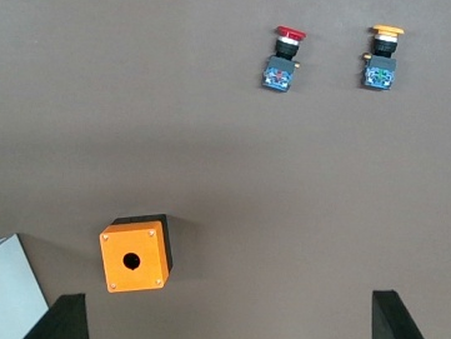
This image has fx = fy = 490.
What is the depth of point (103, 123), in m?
0.644
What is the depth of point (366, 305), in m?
0.672
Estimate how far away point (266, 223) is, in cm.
65.8
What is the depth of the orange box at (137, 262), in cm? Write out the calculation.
Actual size ≈ 8.9 cm
Edge pixels: (132, 218), (140, 289)
Size in pixels = √((140 - 132)² + (289 - 218)²) = 71 px
Distance from the camera = focal length · actual size / size in pixels = 490 · 8.9 / 71 = 61.4 cm
